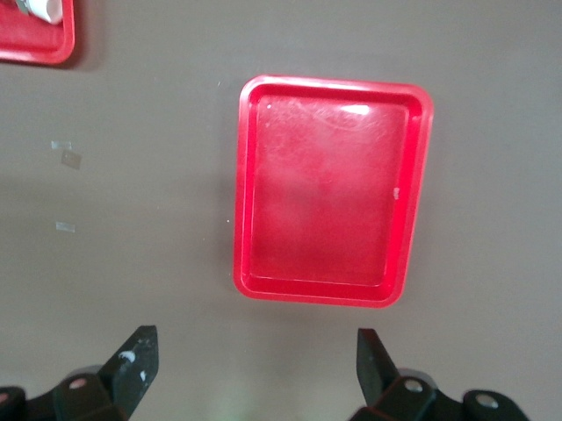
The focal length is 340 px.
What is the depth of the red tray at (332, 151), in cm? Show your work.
Physical size ≈ 33.2 cm
Edges: (323, 303), (338, 79)
Apparent size = sqrt((338 - 323)^2 + (303 - 79)^2) = 225 px
Depth = focal length * physical size / apparent size = 340 * 33.2 / 225 = 50.2 cm
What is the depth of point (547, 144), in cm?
49.4
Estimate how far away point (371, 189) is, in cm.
51.7
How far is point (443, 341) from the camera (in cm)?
57.6
